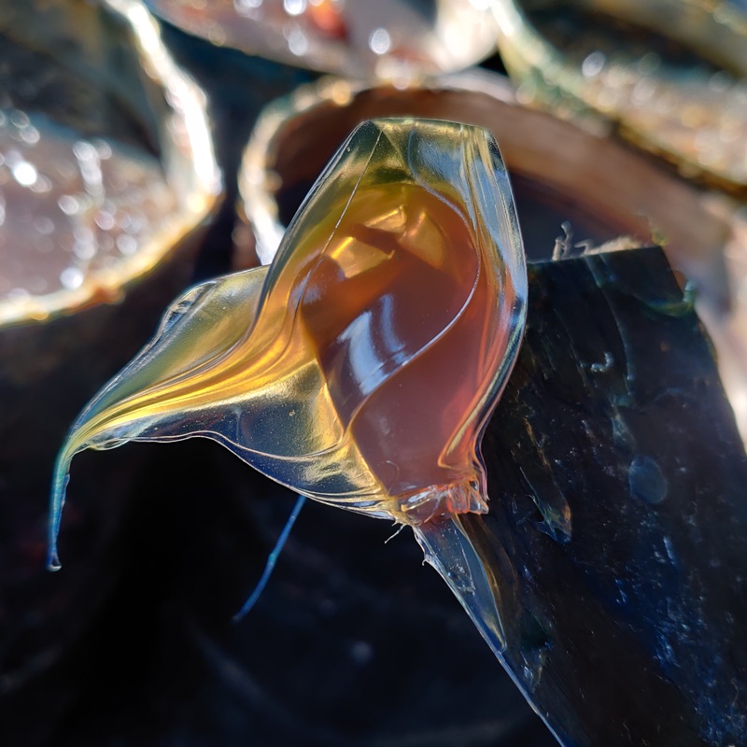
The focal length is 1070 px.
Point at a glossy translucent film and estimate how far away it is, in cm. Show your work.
Pixel: (349, 336)
Endpoints: (54, 564), (510, 205)
Size in the image = sqrt((510 - 54)^2 + (564 - 205)^2) = 580 px
Actual size ≈ 6.0 cm
Depth = focal length * actual size / size in the image = 1070 * 6.0 / 580 = 11.1 cm
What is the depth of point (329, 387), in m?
0.111
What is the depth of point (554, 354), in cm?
12.5
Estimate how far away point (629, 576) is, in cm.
12.3
